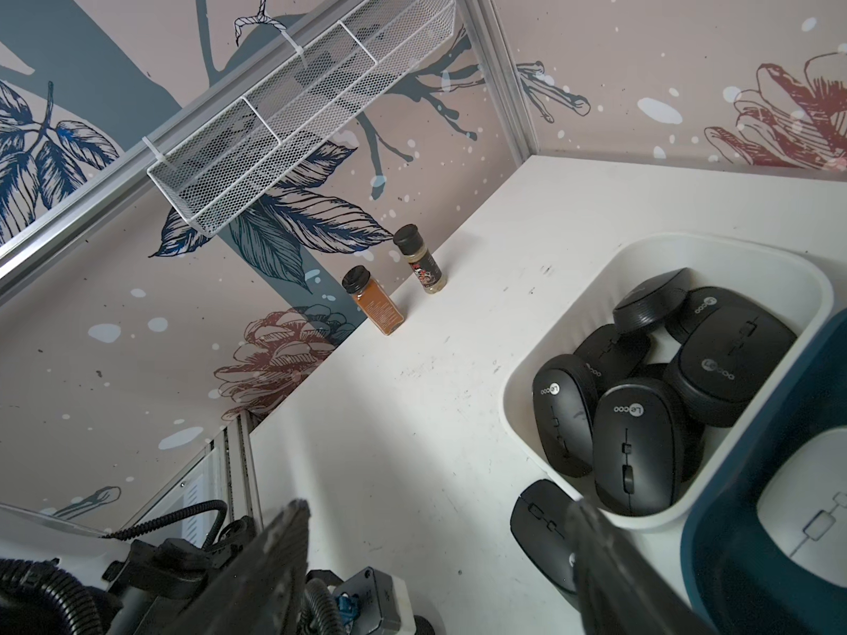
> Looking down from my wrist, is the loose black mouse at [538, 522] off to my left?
Nope
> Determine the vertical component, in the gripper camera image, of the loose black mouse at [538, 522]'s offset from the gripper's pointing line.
Down 0.180 m
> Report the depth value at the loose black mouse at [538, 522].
0.286 m
